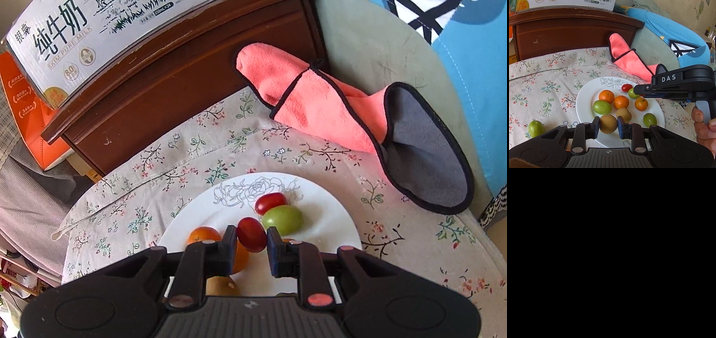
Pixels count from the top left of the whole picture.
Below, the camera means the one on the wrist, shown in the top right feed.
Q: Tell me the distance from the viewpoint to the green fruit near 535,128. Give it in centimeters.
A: 12.5cm.
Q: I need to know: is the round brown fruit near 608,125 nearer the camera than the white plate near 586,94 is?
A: Yes.
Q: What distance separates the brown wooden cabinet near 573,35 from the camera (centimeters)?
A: 30.3cm.
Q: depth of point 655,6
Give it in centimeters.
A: 66.3cm.
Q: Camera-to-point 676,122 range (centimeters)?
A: 25.1cm.
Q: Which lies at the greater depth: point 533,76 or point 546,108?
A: Point 533,76.
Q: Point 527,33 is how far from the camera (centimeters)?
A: 20.7cm.
